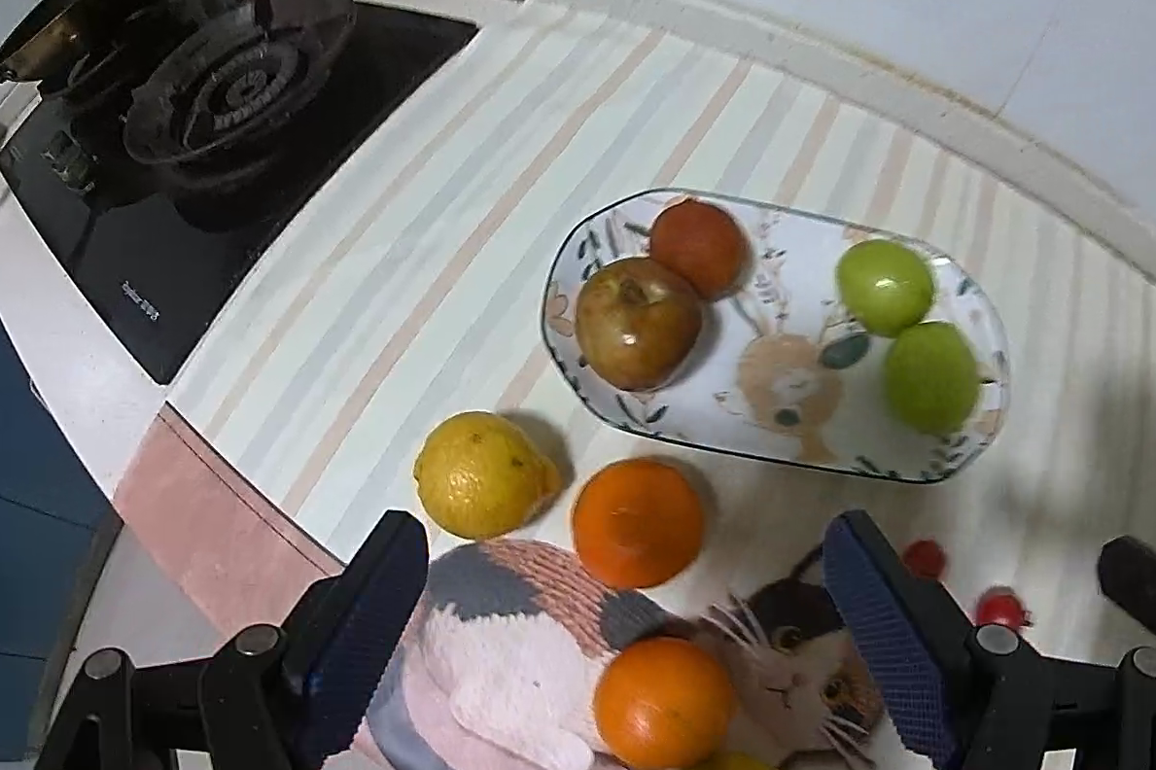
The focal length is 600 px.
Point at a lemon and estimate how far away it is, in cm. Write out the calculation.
Location: (485, 480)
Edges: (432, 430), (525, 523)
Size in pixels = sqrt((525 - 432)**2 + (523 - 430)**2) = 132 px
Physical size ~ 6.1 cm
Depth = focal length * physical size / size in pixels = 600 * 6.1 / 132 = 27.7 cm
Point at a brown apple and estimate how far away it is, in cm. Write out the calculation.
Location: (637, 313)
Edges: (598, 375), (669, 270)
Size in pixels = sqrt((669 - 598)**2 + (375 - 270)**2) = 127 px
Physical size ~ 6.2 cm
Depth = focal length * physical size / size in pixels = 600 * 6.2 / 127 = 29.3 cm
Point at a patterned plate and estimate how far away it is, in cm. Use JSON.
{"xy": [783, 379], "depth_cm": 32.8}
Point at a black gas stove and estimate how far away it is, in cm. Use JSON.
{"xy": [231, 81], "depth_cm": 43.2}
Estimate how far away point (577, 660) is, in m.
0.273
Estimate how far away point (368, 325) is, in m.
0.351
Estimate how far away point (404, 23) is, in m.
0.479
